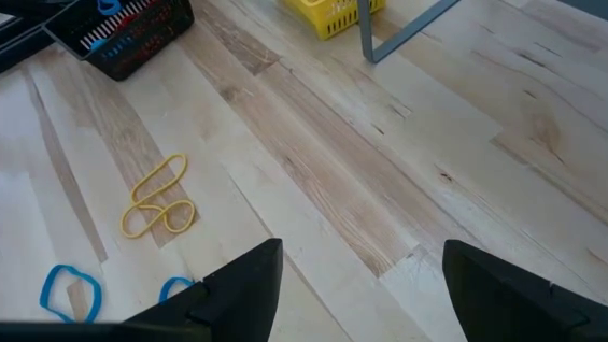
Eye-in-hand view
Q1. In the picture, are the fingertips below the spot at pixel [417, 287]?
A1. No.

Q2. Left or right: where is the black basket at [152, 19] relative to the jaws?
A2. Left.

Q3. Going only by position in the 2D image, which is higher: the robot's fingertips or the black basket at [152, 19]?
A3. The black basket at [152, 19].

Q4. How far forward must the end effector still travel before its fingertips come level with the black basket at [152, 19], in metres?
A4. ~0.358 metres.

